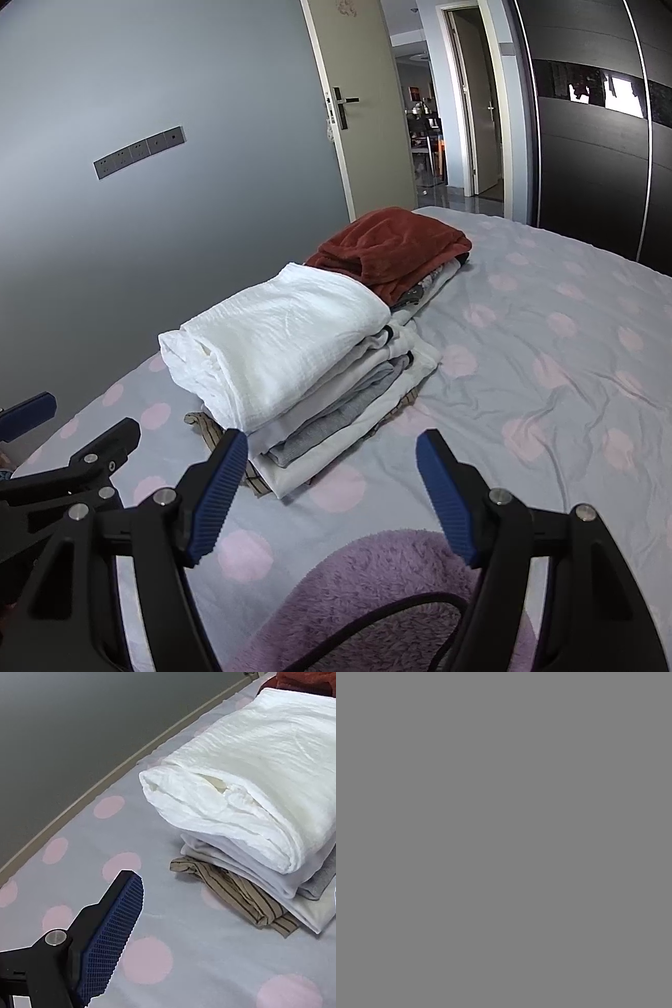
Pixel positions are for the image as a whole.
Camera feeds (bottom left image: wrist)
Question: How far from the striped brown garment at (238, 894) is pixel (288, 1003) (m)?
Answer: Approximately 0.150 m

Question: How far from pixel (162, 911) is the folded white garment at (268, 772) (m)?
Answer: Approximately 0.245 m

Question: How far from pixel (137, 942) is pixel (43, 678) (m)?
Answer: Approximately 1.178 m

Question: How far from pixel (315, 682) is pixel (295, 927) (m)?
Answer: Approximately 0.424 m

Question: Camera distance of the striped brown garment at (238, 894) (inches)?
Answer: Approximately 14.8 in

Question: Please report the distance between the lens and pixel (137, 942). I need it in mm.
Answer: Approximately 425 mm

